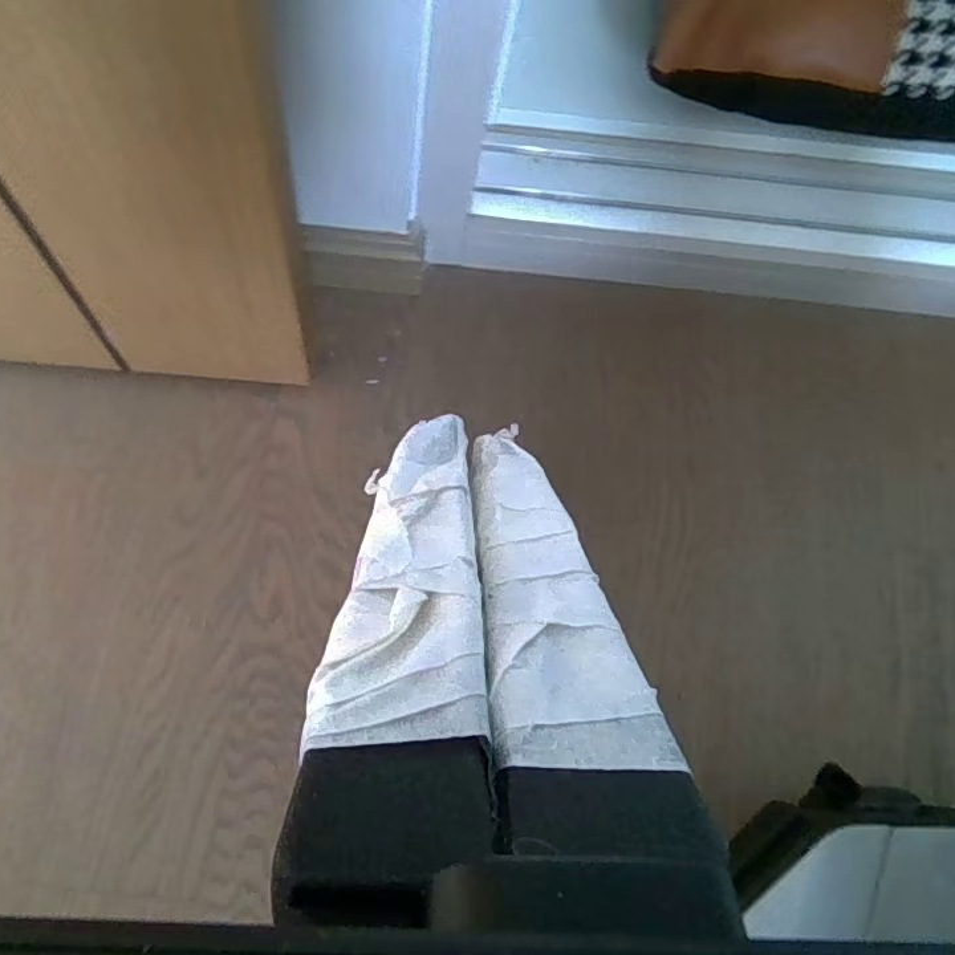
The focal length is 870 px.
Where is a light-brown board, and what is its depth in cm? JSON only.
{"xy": [114, 90], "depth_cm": 40.1}
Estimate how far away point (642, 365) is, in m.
0.777
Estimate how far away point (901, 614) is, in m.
0.723
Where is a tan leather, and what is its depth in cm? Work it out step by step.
Position in the image: (821, 41)
Edge pixels: (657, 46), (895, 46)
Size in pixels = 895 - 657 = 238 px
Actual size ~ 18.4 cm
Depth = focal length * actual size / size in pixels = 870 * 18.4 / 238 = 67.3 cm
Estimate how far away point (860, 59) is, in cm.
66.0
